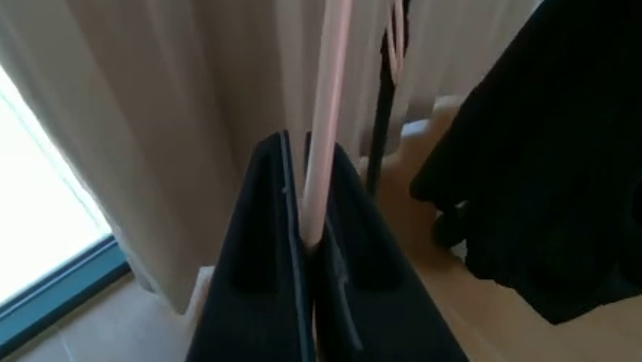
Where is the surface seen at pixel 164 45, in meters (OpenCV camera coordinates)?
(-0.219, -0.189, 0.629)

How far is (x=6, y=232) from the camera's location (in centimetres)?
99.9

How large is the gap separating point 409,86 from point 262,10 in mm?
601

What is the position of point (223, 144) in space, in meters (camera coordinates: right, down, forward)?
(-0.191, -0.072, 0.896)

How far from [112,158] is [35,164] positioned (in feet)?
1.186

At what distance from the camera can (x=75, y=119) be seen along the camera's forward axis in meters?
0.614

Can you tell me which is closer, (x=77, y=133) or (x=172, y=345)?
(x=77, y=133)

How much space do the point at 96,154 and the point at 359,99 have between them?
1.929 feet

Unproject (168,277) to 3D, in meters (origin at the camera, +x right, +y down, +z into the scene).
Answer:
(-0.342, 0.214, 1.023)

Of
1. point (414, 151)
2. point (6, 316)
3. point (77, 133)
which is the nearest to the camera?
point (77, 133)

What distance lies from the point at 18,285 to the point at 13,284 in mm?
17

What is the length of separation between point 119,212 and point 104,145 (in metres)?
0.153

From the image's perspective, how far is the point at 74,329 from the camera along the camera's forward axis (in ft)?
3.860

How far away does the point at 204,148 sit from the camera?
84.1 cm

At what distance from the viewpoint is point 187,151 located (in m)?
0.812

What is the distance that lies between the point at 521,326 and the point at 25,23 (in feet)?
3.942

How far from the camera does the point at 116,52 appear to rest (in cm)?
59.4

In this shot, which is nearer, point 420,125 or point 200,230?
point 200,230

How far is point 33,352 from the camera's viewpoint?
114.1 centimetres

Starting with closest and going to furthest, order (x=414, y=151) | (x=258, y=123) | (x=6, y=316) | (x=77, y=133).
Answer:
(x=77, y=133), (x=258, y=123), (x=6, y=316), (x=414, y=151)

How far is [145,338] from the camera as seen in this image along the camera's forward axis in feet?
3.819

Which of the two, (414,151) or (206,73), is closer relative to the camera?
(206,73)

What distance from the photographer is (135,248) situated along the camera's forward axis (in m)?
0.877
